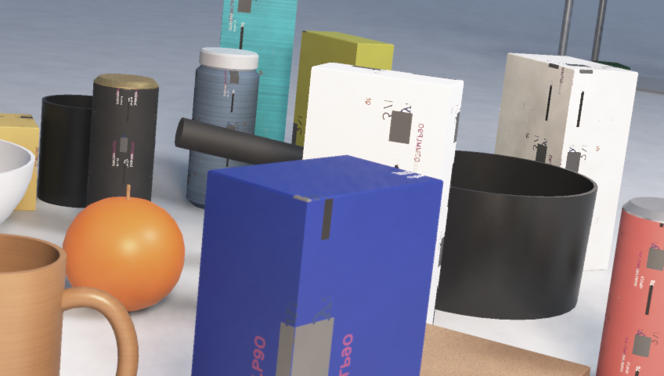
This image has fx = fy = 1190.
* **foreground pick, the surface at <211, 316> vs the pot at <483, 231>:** the surface at <211, 316>
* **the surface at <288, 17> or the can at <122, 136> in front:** the can at <122, 136>
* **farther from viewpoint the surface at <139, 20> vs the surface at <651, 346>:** the surface at <139, 20>
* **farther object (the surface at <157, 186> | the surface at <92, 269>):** the surface at <157, 186>
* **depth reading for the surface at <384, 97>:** 758 millimetres
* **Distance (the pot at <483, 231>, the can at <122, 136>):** 302 millimetres
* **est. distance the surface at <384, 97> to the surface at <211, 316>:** 267 millimetres
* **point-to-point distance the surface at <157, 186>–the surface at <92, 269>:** 419 millimetres
